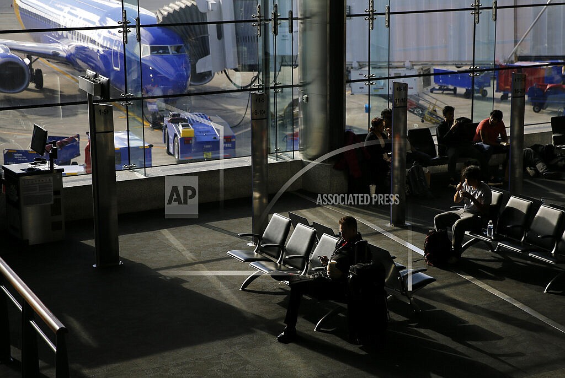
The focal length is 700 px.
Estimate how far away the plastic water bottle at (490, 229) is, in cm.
912.5
